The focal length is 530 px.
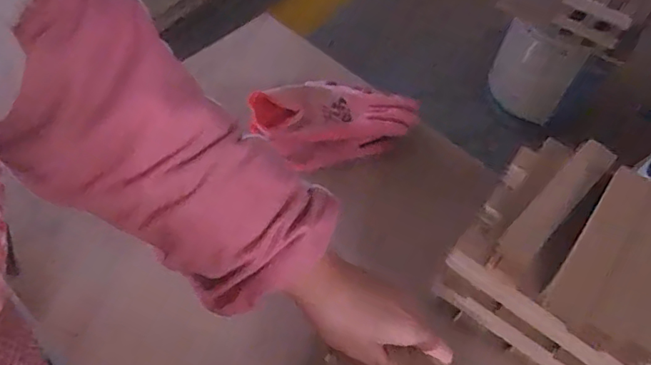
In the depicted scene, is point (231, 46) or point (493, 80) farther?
point (493, 80)

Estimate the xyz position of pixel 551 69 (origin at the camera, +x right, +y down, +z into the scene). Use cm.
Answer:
(61.4, -30.7, 143.0)

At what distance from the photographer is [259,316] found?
490 mm

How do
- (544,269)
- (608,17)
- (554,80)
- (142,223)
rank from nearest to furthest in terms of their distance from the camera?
1. (142,223)
2. (544,269)
3. (608,17)
4. (554,80)

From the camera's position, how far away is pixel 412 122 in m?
0.605

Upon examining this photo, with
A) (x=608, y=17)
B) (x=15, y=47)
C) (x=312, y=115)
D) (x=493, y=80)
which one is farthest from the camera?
(x=493, y=80)

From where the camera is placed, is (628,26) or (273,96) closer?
(273,96)

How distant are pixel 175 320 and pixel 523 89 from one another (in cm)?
134.0

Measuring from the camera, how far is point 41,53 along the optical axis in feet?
0.866

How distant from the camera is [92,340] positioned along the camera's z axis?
48.5cm

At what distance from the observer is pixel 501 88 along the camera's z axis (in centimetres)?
161.3

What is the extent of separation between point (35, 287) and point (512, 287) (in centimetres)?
42.4

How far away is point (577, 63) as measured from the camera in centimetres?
134.7

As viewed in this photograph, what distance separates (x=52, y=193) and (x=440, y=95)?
64.85 inches

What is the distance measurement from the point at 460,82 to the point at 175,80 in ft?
5.120

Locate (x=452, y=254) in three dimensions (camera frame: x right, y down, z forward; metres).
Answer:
(0.107, 0.061, 0.445)

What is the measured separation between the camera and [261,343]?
483 mm

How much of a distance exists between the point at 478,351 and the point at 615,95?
42.80 inches

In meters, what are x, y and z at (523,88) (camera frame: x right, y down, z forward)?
(0.583, -0.276, 1.547)

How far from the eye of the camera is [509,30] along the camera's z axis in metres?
1.464

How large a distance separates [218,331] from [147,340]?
0.066 metres

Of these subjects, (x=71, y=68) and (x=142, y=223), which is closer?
(x=71, y=68)

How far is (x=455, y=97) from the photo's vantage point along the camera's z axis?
1795 millimetres
